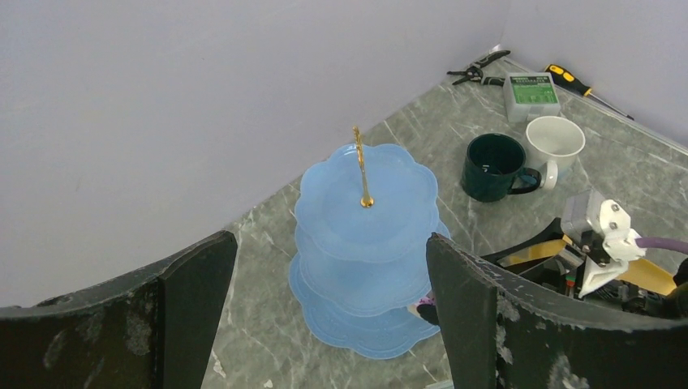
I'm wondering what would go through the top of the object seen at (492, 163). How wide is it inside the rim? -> about 82 mm
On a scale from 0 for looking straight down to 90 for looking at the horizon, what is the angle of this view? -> about 35°
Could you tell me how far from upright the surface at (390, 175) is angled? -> about 80°
